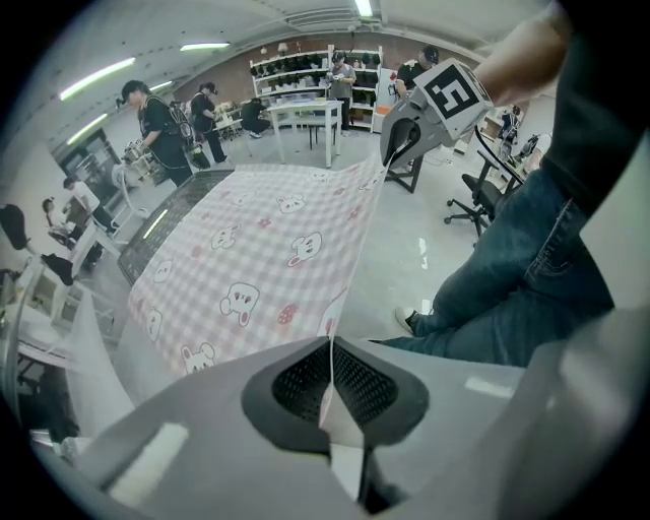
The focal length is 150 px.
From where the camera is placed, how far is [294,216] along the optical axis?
264 millimetres

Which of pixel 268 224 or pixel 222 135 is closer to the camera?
pixel 268 224

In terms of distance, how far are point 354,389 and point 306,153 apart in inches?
104.76

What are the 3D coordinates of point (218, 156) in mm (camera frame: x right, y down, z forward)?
(-2012, -1917, 2153)

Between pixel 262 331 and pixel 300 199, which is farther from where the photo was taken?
pixel 300 199

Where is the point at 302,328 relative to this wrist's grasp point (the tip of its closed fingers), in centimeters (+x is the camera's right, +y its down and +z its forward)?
(-3.7, 2.4, 5.4)

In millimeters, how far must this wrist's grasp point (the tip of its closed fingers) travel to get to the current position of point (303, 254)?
135

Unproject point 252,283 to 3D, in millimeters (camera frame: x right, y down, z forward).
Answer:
(-105, 33, 200)

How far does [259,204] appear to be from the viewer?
288 mm

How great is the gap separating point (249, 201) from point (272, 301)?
9.09 inches

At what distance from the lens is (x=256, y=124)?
2.55 metres

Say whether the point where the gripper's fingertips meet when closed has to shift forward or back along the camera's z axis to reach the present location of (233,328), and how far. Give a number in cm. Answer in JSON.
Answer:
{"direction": "forward", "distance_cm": 5.9}

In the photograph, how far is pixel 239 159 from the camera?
7.047 ft

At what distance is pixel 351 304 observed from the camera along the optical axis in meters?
0.96

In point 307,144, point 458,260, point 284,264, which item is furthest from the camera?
point 307,144

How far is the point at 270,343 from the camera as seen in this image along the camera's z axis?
15.9 cm

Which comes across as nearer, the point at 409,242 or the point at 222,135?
the point at 409,242

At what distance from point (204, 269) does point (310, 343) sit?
23.2cm

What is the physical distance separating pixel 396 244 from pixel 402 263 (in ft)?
0.60

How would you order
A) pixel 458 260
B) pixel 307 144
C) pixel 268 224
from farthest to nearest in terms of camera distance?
pixel 307 144 → pixel 458 260 → pixel 268 224

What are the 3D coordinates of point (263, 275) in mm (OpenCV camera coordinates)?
(-91, 22, 206)

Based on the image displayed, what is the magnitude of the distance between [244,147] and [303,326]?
3.70 m

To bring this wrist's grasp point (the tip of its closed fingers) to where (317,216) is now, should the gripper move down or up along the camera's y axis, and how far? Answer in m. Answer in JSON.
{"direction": "up", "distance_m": 0.129}

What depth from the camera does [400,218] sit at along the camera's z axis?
1.34 meters

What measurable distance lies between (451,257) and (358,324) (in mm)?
1005

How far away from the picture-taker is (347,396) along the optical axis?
8.2cm

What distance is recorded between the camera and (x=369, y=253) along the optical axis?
1.15 meters
